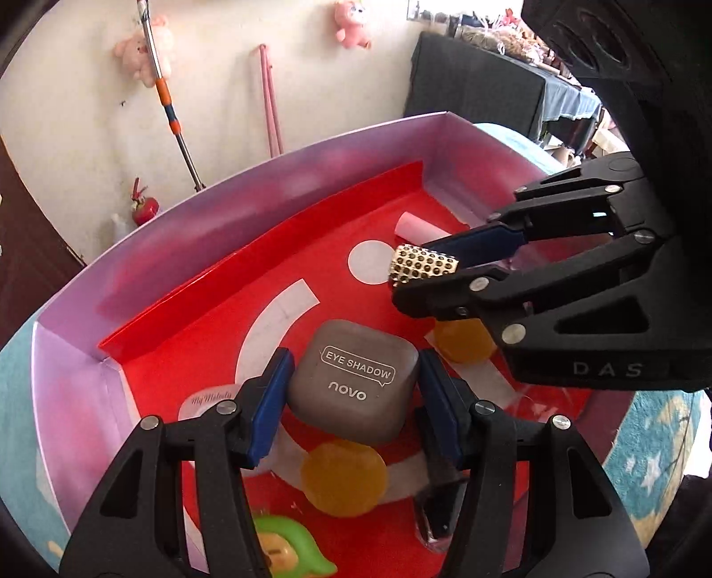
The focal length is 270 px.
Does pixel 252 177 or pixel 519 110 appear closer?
pixel 252 177

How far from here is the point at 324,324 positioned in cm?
11.7

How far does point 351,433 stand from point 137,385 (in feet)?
0.447

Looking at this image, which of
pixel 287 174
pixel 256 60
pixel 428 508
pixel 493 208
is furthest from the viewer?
pixel 256 60

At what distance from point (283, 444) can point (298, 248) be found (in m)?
0.114

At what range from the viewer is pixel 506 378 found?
0.441 feet

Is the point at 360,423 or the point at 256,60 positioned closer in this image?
the point at 360,423

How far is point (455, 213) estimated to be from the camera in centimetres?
19.5

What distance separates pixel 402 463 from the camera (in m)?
0.112

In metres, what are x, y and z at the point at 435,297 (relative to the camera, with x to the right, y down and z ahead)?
(0.032, 0.005, 0.104)

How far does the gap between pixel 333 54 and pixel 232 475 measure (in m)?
1.250

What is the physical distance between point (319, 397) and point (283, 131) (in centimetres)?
118.9

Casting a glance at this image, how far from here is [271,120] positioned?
0.895 metres

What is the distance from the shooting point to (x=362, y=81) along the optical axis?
0.997 metres

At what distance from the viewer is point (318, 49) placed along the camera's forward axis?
777 millimetres

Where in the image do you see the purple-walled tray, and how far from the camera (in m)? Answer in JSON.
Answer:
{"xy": [276, 178], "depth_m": 0.133}

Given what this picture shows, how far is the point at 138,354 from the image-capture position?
128 mm

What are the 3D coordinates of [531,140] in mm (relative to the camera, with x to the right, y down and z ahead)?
(685, -551, 788)

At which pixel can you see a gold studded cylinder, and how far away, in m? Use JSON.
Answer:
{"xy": [423, 266], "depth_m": 0.120}

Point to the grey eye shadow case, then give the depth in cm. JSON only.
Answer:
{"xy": [354, 385], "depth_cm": 9.9}
